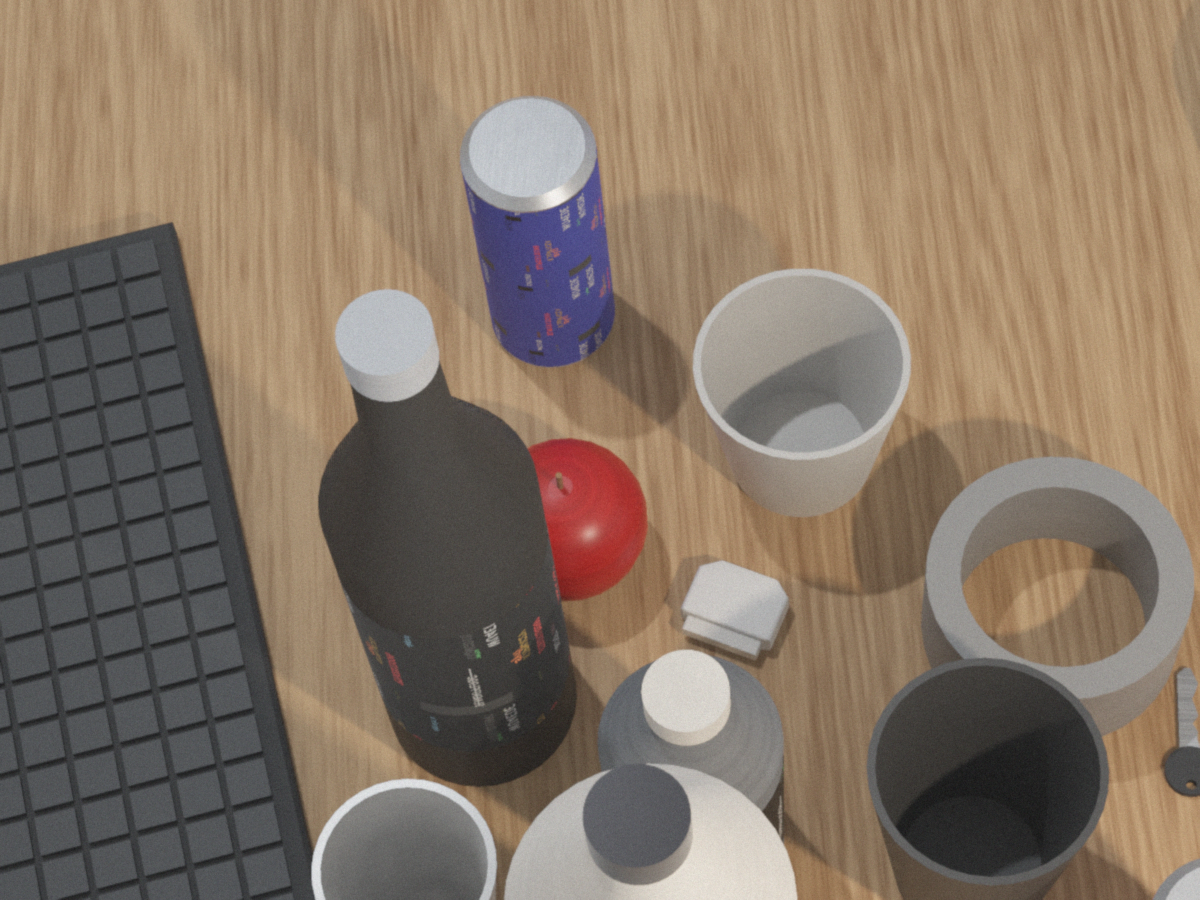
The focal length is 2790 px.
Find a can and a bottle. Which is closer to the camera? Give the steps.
Can: at (540, 229), depth ≈ 108.1 cm
Bottle: at (444, 558), depth ≈ 92.7 cm
Depths: 92.7 < 108.1
Closer: bottle
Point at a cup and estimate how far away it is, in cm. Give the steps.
Location: (801, 386)
Edge pixels: (744, 491), (841, 276)
Size in the image = √((841 - 744)² + (491 - 276)²) = 236 px
Actual size ≈ 9.7 cm
Distance = focal length · actual size / size in the image = 2790 · 9.7 / 236 = 114.7 cm
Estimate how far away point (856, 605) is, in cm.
112.8
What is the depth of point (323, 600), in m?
1.144
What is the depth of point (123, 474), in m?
1.156
